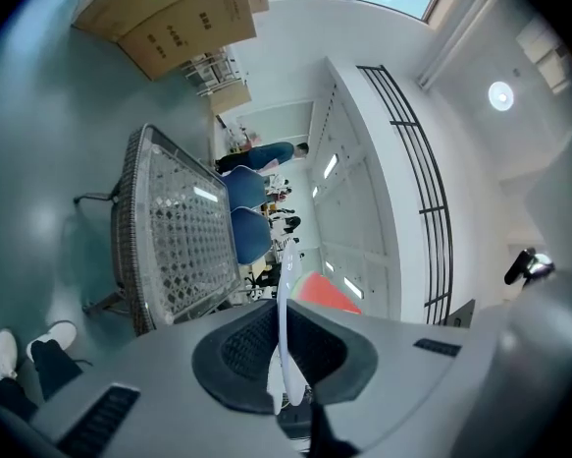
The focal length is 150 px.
point (223, 154)-point (243, 204) closer to camera: point (243, 204)
depth at point (213, 200) (meters): 0.72
point (325, 131) depth (from camera) (meters): 4.25
deeper of point (296, 194) and point (384, 165): point (296, 194)
camera-to-point (381, 287) distance (meters): 2.71
